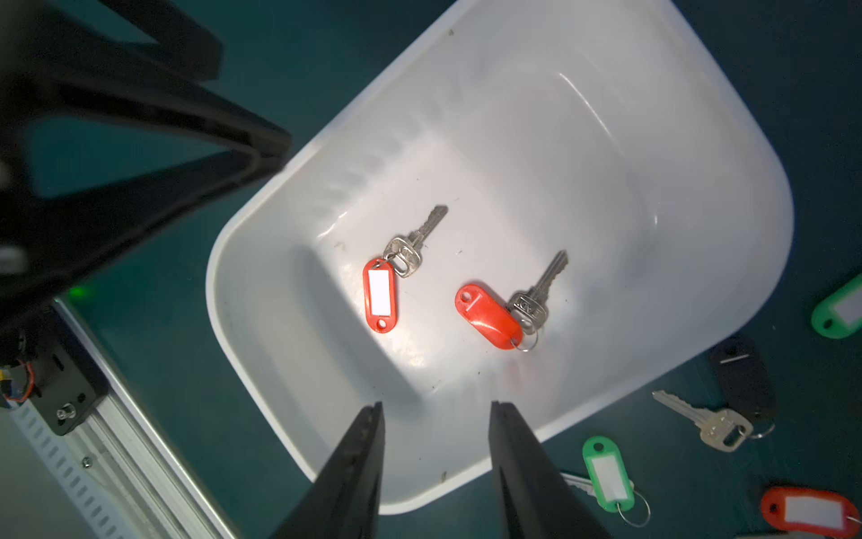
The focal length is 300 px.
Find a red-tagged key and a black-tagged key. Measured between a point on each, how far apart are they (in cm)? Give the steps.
Red-tagged key: at (489, 317), depth ~ 19.1 cm
Black-tagged key: at (734, 358), depth ~ 17.5 cm
Difference across the image ~ 14.1 cm
Depth difference = 19.1 - 17.5 = 1.6 cm
Total distance = sqrt(difference across the image**2 + depth difference**2) = sqrt(14.1**2 + 1.6**2) = 14.2 cm
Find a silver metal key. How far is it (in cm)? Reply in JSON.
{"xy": [402, 249], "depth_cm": 20.0}
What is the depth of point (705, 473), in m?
0.19
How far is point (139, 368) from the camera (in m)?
0.26
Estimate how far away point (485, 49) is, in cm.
15.6
